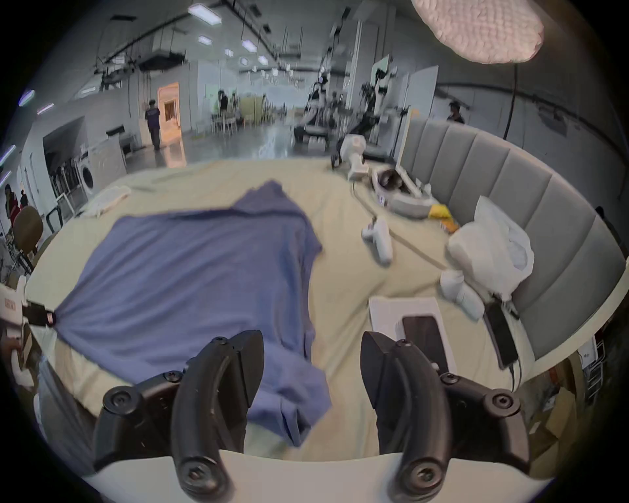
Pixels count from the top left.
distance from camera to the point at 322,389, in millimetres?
Roughly 188 millimetres from the viewpoint.
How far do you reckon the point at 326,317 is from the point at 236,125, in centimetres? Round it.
Roughly 597 centimetres in a straight line.
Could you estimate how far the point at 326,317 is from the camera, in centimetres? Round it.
I'd estimate 27 centimetres.
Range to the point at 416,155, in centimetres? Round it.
Around 74 centimetres.
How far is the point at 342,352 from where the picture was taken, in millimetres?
234 millimetres or so.
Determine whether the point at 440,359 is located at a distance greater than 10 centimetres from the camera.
yes
